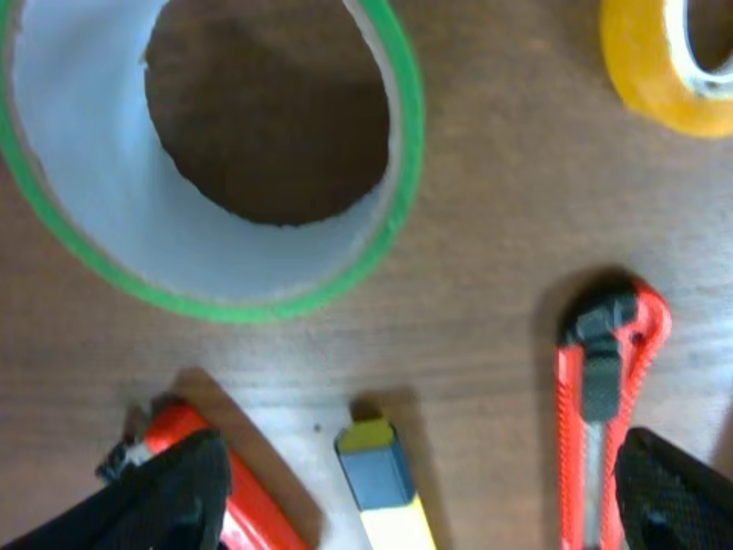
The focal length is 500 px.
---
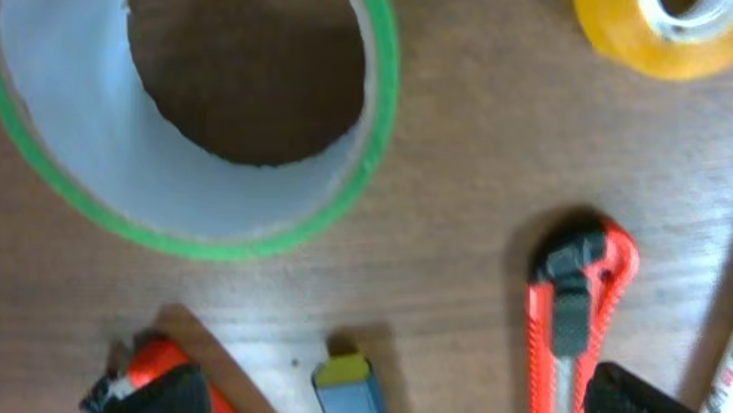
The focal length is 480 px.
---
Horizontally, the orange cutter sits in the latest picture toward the right.
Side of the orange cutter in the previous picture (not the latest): right.
